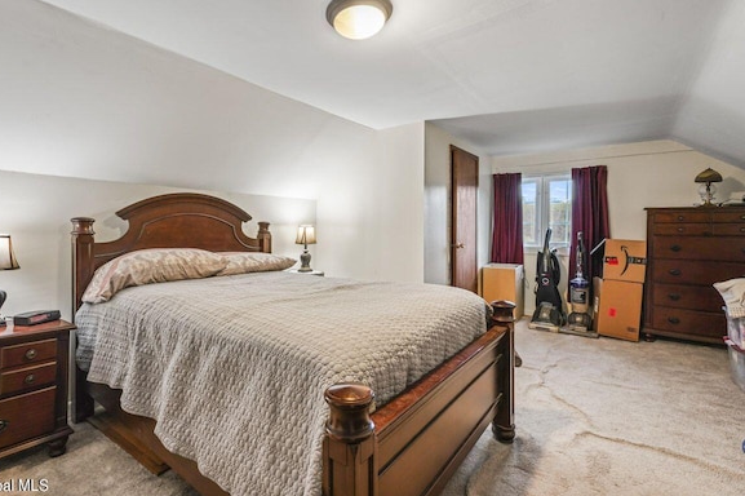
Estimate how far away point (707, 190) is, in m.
3.609
